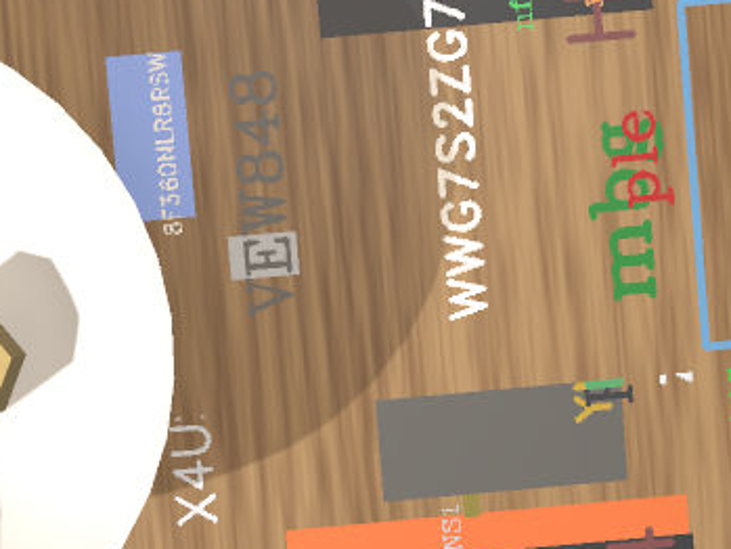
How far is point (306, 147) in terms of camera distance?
0.892 feet

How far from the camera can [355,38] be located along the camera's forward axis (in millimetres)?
275

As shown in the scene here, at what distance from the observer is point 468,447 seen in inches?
10.88

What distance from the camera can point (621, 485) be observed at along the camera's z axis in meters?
0.283

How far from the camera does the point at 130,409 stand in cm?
23.6

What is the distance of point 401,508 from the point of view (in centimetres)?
27.3

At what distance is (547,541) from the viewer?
27.9 cm

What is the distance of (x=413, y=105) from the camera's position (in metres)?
0.277
